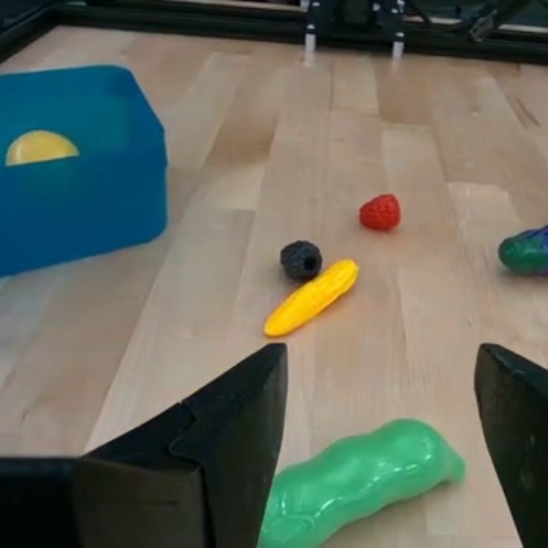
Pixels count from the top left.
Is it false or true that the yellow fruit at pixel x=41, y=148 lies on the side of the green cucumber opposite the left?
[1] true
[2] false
[2]
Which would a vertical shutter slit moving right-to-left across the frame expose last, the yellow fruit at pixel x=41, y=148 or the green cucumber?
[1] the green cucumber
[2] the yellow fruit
[2]
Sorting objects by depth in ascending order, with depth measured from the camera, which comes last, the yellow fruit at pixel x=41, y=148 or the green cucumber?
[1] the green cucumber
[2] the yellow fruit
[2]
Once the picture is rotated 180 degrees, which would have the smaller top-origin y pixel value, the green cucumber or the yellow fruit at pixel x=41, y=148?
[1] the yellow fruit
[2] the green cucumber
[2]
